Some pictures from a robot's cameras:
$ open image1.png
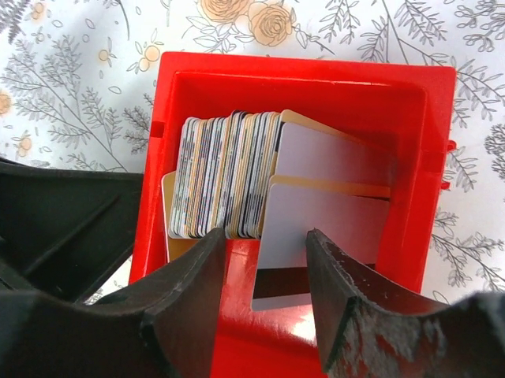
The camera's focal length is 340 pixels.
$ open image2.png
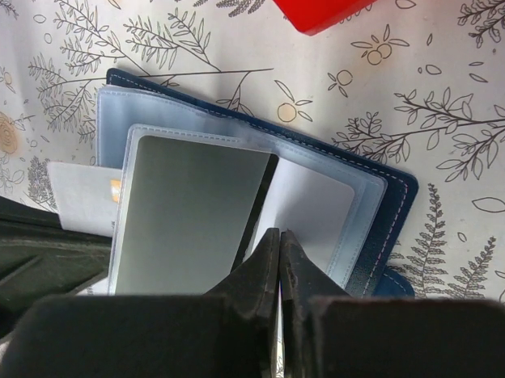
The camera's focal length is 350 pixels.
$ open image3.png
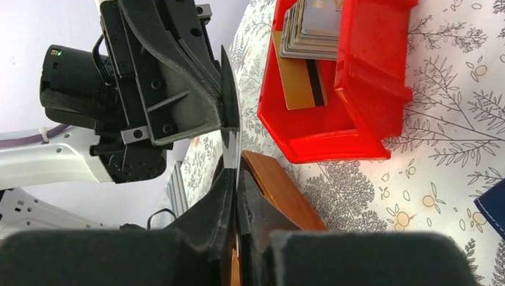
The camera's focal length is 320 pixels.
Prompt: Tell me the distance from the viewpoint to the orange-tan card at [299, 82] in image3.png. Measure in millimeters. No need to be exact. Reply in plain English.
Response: The orange-tan card at [299, 82] in image3.png sits 339 mm from the camera.

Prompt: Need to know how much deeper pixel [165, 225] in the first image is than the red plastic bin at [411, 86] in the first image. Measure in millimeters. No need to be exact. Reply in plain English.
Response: The distance from the camera to pixel [165, 225] in the first image exceeds that to the red plastic bin at [411, 86] in the first image by 25 mm.

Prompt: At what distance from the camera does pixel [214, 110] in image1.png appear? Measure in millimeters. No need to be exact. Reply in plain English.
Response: The camera sees pixel [214, 110] in image1.png at a depth of 175 mm.

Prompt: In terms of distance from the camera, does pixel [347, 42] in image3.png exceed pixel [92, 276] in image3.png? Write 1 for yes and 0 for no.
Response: 1

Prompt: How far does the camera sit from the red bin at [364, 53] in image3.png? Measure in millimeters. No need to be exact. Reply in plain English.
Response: From the lens, the red bin at [364, 53] in image3.png is about 243 mm away.

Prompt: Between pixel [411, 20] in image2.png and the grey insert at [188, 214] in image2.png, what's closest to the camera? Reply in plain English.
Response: Of pixel [411, 20] in image2.png and the grey insert at [188, 214] in image2.png, nearest the camera position is pixel [411, 20] in image2.png.

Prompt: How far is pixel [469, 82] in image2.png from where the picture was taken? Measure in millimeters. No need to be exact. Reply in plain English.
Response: The range from the camera to pixel [469, 82] in image2.png is 108 mm.

